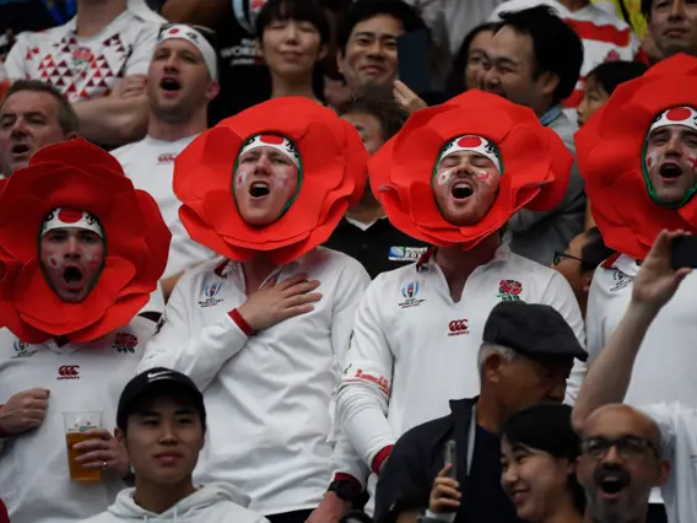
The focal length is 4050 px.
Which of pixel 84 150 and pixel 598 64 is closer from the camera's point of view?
pixel 84 150

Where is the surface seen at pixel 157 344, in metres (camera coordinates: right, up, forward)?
(-0.74, -0.32, 15.71)

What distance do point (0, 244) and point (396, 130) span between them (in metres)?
2.20

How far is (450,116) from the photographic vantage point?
1584 cm

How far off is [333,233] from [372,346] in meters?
2.20

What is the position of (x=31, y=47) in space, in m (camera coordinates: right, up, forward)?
(-1.65, 1.11, 21.00)

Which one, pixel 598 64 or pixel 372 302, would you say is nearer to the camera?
pixel 372 302

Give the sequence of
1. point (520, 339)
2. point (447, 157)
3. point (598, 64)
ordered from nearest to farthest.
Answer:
point (520, 339)
point (447, 157)
point (598, 64)

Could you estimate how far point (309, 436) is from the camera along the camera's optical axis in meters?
15.2

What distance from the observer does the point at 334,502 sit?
1451cm

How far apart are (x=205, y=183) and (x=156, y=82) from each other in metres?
2.65

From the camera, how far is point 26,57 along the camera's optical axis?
21.0 meters

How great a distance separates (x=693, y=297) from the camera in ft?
47.4

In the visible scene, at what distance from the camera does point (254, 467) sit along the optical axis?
15.1 metres

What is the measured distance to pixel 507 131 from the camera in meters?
15.6

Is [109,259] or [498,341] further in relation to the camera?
[109,259]

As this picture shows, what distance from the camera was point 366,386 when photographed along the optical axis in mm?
14672

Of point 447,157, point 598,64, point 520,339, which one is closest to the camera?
point 520,339

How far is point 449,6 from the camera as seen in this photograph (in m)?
20.7

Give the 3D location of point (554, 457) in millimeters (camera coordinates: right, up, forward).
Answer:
(602, -573, 11843)

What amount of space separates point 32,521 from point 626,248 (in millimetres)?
2481

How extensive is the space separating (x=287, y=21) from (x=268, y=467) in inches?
191

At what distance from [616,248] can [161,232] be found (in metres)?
2.14
